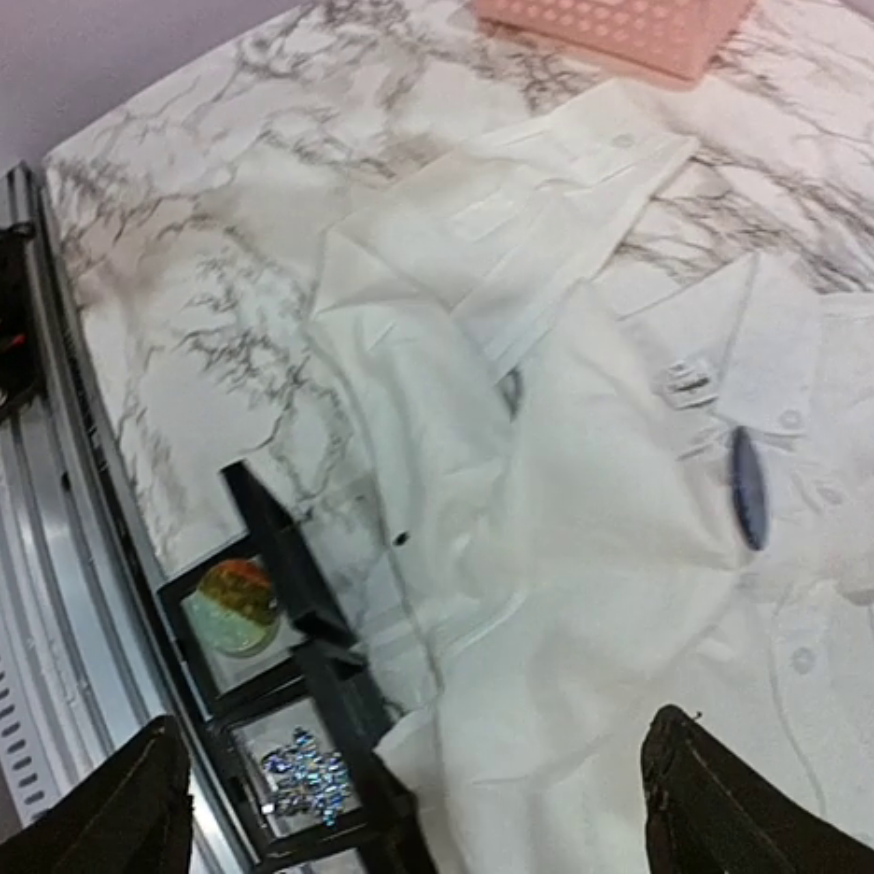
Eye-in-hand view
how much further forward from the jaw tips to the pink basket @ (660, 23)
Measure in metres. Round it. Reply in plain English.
Moving straight along its axis, the tool tip reaches the level of the pink basket @ (660, 23) after 0.37 m.
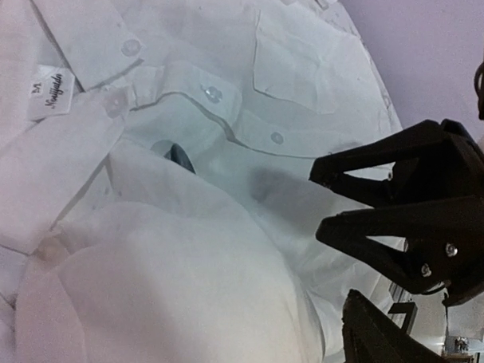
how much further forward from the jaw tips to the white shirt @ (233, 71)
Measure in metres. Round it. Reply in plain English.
Moving straight along its axis, the tool tip reaches the level of the white shirt @ (233, 71) after 0.16 m.
